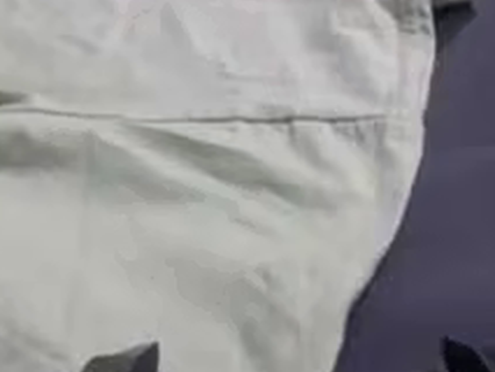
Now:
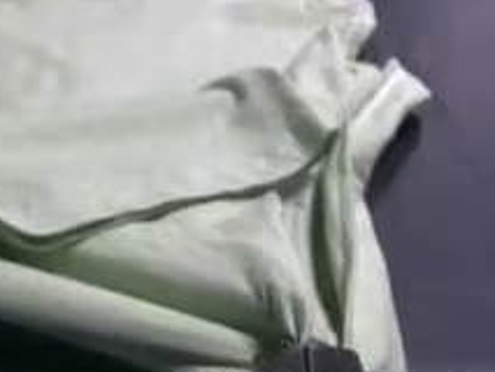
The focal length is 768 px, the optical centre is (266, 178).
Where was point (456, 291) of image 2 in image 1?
out of view
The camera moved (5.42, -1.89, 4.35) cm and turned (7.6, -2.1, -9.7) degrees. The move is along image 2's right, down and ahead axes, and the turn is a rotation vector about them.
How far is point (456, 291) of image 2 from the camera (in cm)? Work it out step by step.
In image 1: out of view, so can't triangulate
Depth by eye ≈ 28.5 cm
